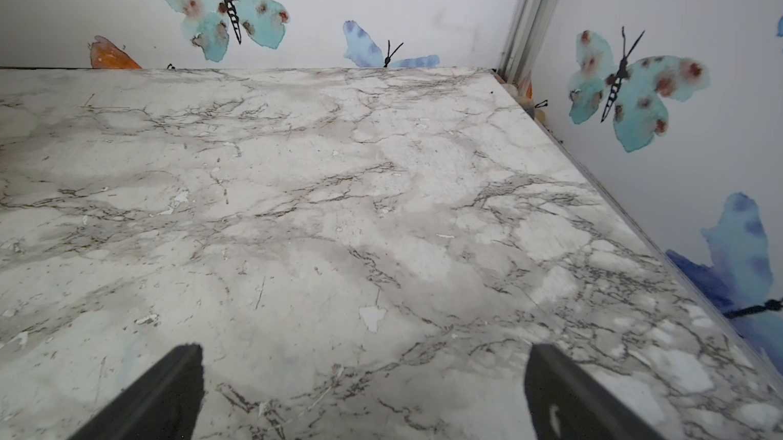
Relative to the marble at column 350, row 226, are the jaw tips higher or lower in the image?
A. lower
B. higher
A. lower
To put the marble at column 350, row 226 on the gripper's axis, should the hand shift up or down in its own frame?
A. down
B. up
A. down
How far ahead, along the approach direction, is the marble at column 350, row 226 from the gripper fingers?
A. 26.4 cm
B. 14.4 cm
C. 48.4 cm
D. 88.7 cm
B. 14.4 cm
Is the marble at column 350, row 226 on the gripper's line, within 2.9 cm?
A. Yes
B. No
B. No
